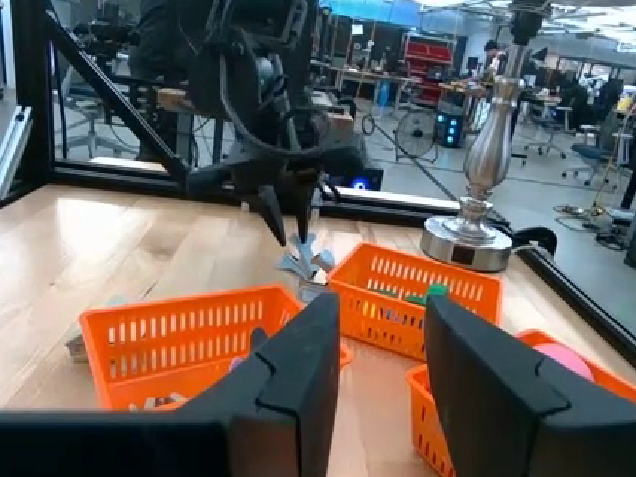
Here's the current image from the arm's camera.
[INFO] farther from camera (the point at (37, 35) vs the point at (526, 324)): point at (37, 35)
[INFO] distance camera to the point at (85, 182) (cm): 73.2
[INFO] estimated depth of the point at (158, 377) (cm): 34.5
[INFO] spatial distance the point at (82, 51) to the point at (417, 331) (cm): 59.6
